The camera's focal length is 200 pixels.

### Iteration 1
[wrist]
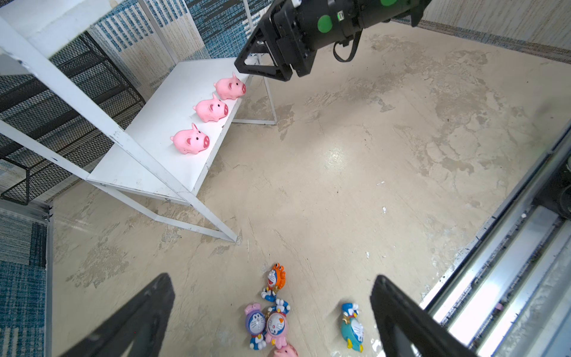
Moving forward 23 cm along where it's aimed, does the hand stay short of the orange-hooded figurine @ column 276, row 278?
No

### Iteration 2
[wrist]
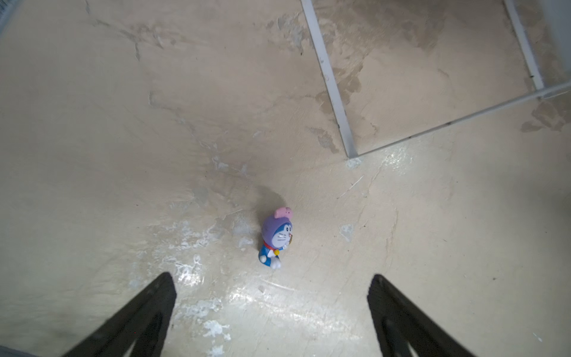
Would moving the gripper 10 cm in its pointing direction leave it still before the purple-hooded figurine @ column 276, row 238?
No
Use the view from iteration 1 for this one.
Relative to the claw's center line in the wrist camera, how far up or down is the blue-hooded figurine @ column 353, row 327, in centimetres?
Down 19.5 cm
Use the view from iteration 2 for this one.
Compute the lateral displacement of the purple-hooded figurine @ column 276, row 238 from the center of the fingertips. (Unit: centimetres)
Right 0.3 cm
